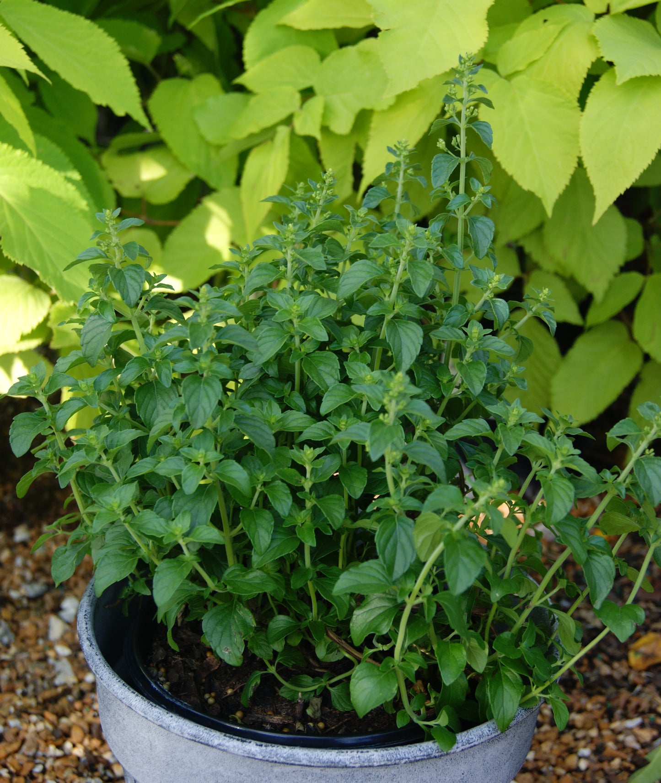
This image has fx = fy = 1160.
the black plastic pot seen at <239, 730> or the chartreuse leaf seen at <533, 132> in front:
the black plastic pot
width of the chartreuse leaf seen at <533, 132>:
7.5 cm
longest extent of the chartreuse leaf seen at <533, 132>:
11.1 cm
the pot rim seen at <253, 745> distance to camera:
62.2 cm
